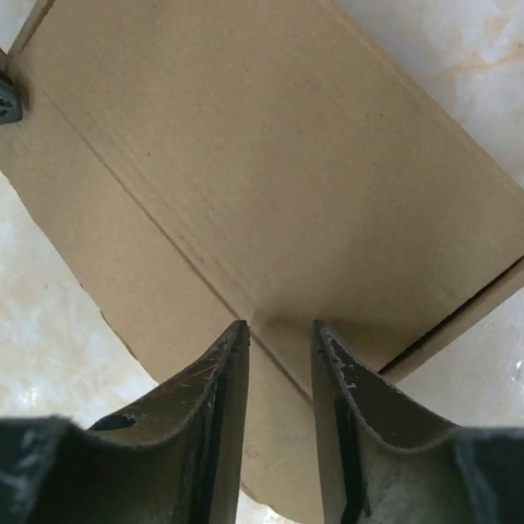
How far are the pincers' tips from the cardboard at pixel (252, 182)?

4.7 centimetres

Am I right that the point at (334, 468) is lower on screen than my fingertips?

yes

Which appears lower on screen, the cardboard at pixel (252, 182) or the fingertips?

the fingertips

